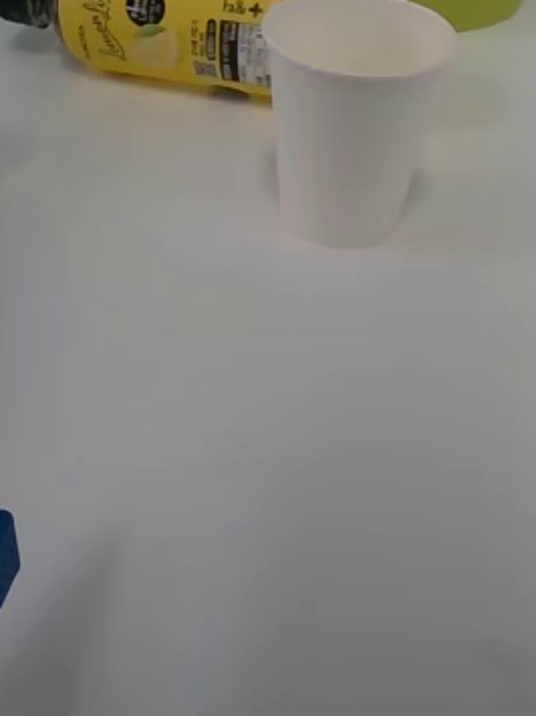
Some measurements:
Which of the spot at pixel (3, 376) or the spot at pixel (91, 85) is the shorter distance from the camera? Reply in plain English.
It's the spot at pixel (3, 376).
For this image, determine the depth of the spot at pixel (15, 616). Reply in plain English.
Around 8.4 in.
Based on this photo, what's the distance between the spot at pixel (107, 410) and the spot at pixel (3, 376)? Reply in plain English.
~1.5 in
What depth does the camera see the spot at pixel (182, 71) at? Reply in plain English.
15.2 in.
